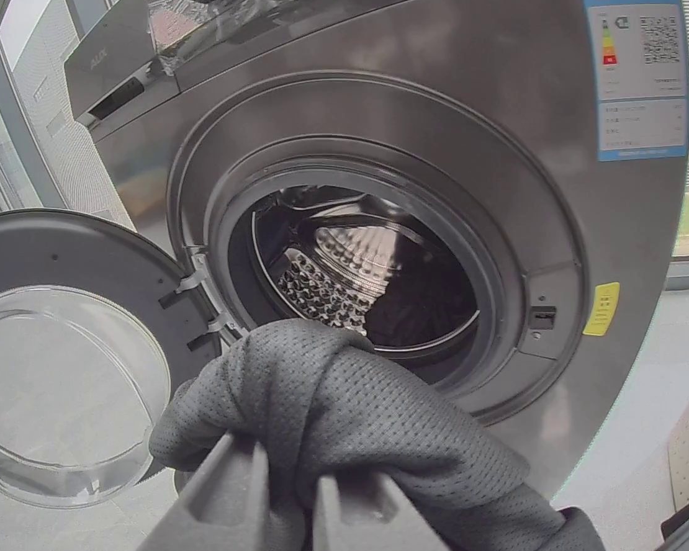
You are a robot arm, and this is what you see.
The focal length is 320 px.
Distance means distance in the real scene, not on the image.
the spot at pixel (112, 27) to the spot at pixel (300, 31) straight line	0.221 m
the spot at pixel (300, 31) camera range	0.176 m
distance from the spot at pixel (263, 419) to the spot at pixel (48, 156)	2.669 m
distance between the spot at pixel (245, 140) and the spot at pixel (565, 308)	0.307 m
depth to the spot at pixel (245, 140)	0.257 m
